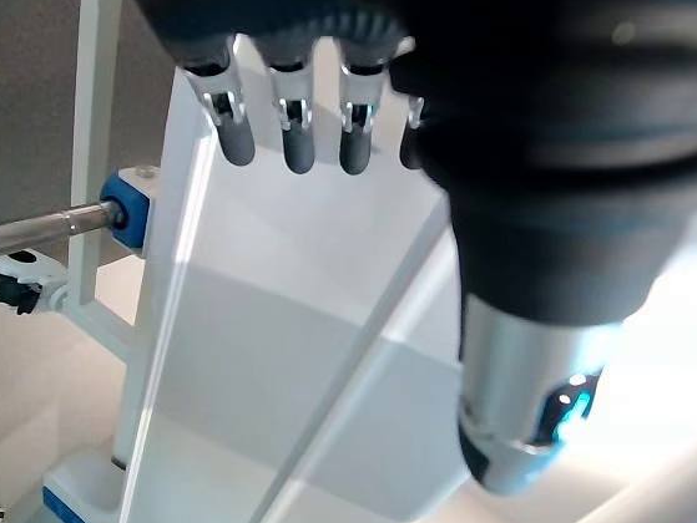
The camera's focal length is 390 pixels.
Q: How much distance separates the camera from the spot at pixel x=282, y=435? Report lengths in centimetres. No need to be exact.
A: 22cm
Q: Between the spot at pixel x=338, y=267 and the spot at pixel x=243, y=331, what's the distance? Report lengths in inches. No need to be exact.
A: 3in
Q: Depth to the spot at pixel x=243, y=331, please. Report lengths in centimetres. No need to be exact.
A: 21cm
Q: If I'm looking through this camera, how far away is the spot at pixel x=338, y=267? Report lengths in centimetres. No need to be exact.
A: 18cm
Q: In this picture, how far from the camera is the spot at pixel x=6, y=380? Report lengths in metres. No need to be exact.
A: 0.65m
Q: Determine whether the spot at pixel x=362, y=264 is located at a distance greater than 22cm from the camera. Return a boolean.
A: false
